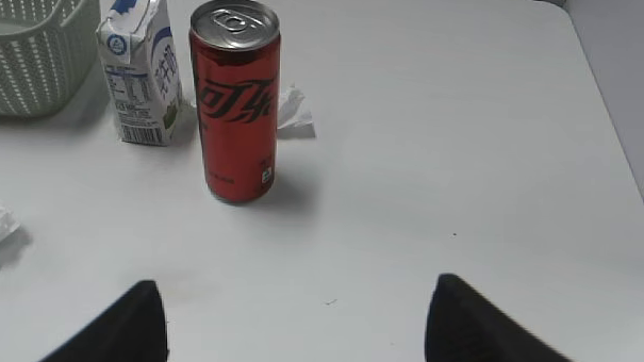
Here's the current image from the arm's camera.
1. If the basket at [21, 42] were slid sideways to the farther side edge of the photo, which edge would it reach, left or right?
right
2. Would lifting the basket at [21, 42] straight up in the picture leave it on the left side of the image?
yes
